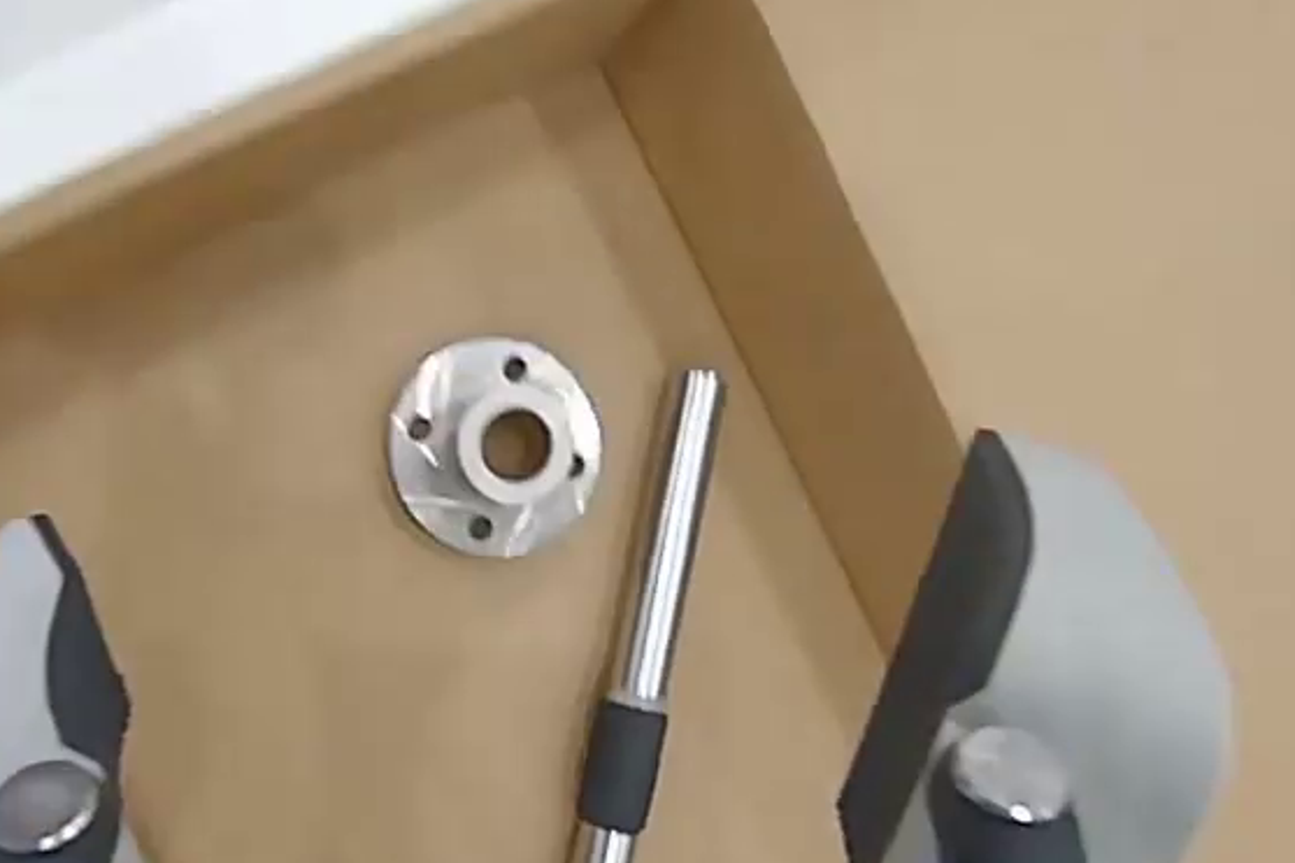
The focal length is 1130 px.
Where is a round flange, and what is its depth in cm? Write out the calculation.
Position in the image: (496, 440)
Edge pixels: (495, 336), (495, 557)
Span in pixels = 557 - 336 = 221 px
Actual span ≈ 5.6 cm
Depth = focal length * actual span / span in pixels = 1130 * 5.6 / 221 = 28.6 cm
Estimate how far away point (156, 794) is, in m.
0.27
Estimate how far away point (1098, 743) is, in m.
0.08
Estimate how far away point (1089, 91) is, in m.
0.26
